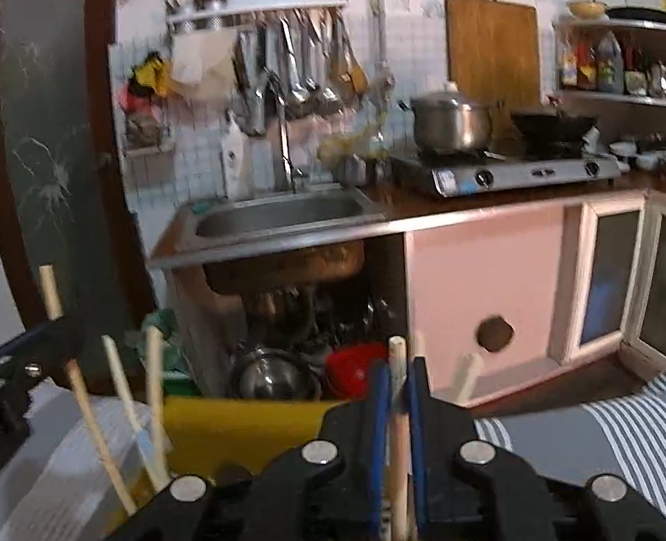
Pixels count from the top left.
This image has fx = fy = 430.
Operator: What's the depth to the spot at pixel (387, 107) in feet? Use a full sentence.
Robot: In camera coordinates, the spot at pixel (387, 107) has a depth of 4.7 feet.
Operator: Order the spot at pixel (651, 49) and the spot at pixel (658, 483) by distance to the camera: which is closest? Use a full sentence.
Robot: Between the spot at pixel (658, 483) and the spot at pixel (651, 49), the nearer to the camera turns out to be the spot at pixel (658, 483).
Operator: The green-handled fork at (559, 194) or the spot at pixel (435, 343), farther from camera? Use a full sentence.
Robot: I can't answer that: there isn't a green-handled fork in the photo.
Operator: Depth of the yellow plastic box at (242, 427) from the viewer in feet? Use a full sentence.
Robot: From the viewpoint of this photo, the yellow plastic box at (242, 427) is 0.6 feet away.
